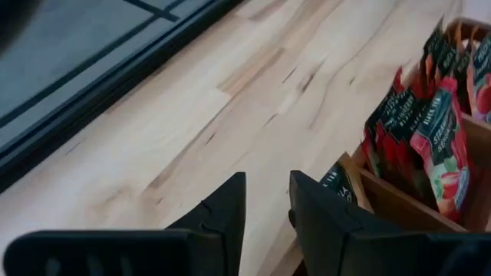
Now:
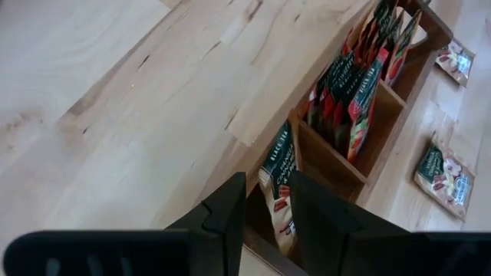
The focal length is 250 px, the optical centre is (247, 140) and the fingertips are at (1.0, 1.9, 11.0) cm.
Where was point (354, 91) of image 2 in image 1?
[418, 125]
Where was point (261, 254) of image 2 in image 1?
out of view
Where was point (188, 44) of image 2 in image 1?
[247, 120]
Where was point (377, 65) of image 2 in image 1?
[444, 95]
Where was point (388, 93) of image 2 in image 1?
[487, 131]
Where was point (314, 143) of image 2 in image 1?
[386, 195]
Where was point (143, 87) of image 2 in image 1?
[208, 160]
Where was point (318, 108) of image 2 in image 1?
[379, 153]
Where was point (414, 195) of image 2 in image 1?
out of view
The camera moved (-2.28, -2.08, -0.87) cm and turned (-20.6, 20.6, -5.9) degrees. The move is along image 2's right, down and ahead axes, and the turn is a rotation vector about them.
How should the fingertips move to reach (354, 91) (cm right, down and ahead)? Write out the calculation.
In image 1: (418, 125)
Lens distortion: small
Without the rotation = (418, 125) rotated by (20.6, -20.6, 5.9) degrees = (320, 51)
Disparity in y = 51 - 91 = -40 px
Pixels from centre = 51 - 140 = -89 px
Depth = (focal length × move down - pixels from centre × move ahead) / disparity = (250 × (-2.08) - (-89) × (-0.87)) / (-40) = (-520 - 77.43) / (-40) = -597.43 / (-40) = 14.9 cm
Right of the camera = (x - centre x) × depth / focal length = (354 - 247) × 14.9 / 250 = 6.4 cm
Down from the camera = (y - centre y) × depth / focal length = (91 - 140) × 14.9 / 250 = -2.9 cm
Offset = (right, down, depth) - fingertips = (6.4, -2.9, 14.9) - (1.0, 1.9, 11.0) = (5.4, -4.8, 3.9) cm
Between the fingers? no
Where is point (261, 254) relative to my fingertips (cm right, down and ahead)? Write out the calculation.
In image 1: out of view, so can't triangulate
Estimated depth ≈ 12.1 cm
Right of the camera = (x - centre x) × depth / focal length = (261 - 247) × 12.1 / 250 = 0.7 cm
Down from the camera = (y - centre y) × depth / focal length = (254 - 140) × 12.1 / 250 = 5.5 cm
Offset = (right, down, depth) - fingertips = (0.7, 5.5, 12.1) - (1.0, 1.9, 11.0) = (-0.3, 3.6, 1.1) cm
Between the fingers? no
